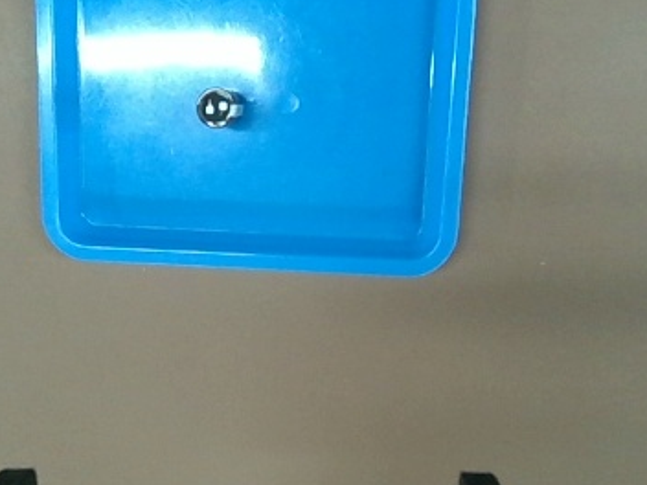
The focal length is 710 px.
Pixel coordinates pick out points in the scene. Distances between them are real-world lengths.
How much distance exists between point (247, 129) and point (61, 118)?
0.486 ft

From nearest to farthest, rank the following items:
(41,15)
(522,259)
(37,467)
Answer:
1. (41,15)
2. (522,259)
3. (37,467)

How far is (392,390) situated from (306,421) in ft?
0.264

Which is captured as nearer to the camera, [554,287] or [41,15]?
[41,15]

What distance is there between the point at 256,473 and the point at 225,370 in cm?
10.0

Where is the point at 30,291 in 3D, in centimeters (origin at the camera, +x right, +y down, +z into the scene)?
(-25.4, 4.2, 60.5)

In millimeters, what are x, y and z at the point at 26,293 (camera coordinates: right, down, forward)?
(-257, 44, 605)

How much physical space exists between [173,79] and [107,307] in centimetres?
20.2

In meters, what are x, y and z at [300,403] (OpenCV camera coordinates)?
(-0.021, 0.140, 0.622)

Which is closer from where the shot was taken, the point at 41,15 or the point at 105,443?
the point at 41,15

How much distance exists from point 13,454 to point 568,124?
0.560 m

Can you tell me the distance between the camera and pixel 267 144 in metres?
0.579

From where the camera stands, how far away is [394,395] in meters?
0.619

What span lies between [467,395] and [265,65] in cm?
32.6

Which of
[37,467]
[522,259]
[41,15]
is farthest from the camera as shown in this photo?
[37,467]

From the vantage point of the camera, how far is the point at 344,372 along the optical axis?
0.616m

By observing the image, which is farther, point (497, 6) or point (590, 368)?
point (590, 368)

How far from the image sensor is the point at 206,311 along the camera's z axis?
0.606 m

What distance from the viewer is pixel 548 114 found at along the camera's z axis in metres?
0.573

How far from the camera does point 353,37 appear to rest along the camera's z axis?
562 millimetres

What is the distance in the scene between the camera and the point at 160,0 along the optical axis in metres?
0.557

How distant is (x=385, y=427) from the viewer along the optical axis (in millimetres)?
625

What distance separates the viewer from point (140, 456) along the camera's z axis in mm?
633
